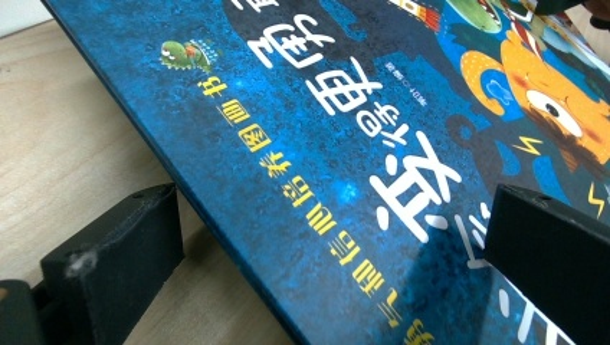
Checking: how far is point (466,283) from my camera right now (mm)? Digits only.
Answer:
88
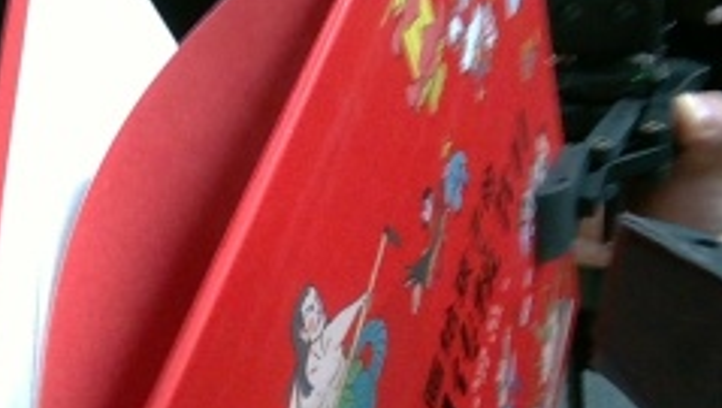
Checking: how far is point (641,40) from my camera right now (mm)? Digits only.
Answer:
261
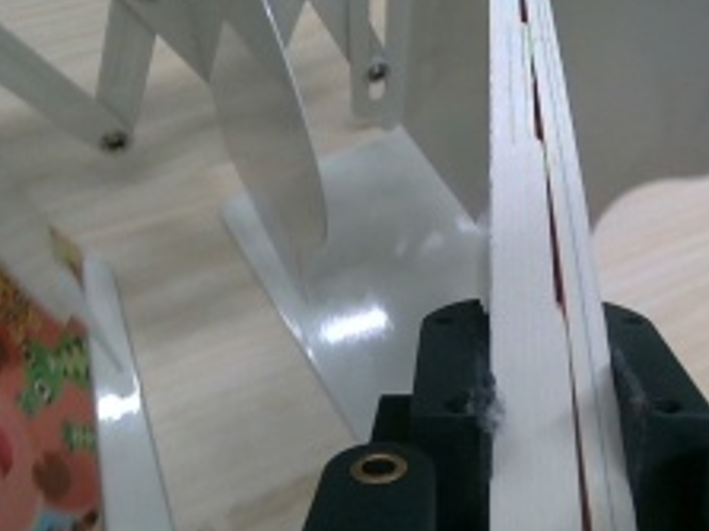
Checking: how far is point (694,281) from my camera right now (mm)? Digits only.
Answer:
266
